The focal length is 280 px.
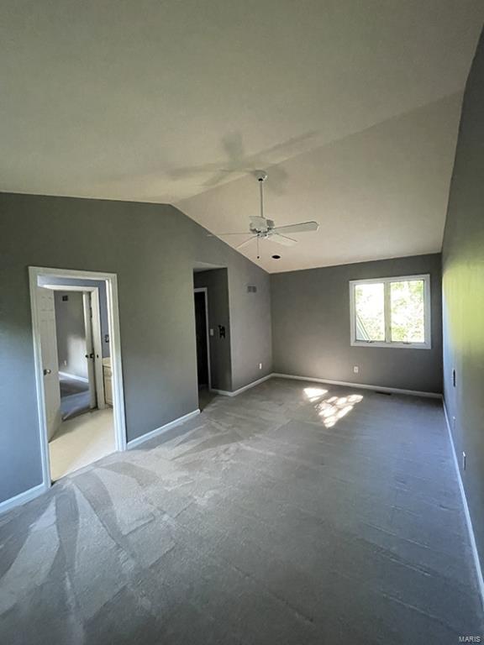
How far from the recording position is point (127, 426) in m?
3.32

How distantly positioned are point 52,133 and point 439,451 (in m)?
4.35

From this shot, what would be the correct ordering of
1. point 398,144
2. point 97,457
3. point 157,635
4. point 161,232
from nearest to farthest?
point 157,635, point 398,144, point 97,457, point 161,232

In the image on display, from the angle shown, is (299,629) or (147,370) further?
(147,370)

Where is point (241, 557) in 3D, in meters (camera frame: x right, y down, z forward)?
(0.00, 1.52, 1.82)

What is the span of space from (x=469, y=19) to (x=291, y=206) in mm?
2313

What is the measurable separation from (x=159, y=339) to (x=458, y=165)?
3.51m

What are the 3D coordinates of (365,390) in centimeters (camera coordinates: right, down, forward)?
(232, 127, 525)

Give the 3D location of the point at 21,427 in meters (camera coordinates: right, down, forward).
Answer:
(-1.92, 0.91, 2.44)

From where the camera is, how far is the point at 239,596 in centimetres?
157

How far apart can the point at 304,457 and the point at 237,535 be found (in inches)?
48.5

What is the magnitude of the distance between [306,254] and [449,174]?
8.53 feet

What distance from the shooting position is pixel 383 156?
2.61 m

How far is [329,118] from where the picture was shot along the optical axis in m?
2.07

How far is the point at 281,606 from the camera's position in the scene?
1510 mm

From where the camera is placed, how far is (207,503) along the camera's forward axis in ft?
7.67

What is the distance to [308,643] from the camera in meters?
1.34

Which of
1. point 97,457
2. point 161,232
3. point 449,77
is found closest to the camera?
point 449,77

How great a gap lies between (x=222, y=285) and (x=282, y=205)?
6.63ft

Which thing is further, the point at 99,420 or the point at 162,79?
the point at 99,420

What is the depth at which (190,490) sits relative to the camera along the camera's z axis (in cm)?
251

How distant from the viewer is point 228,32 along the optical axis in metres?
1.24

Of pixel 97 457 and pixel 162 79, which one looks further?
pixel 97 457
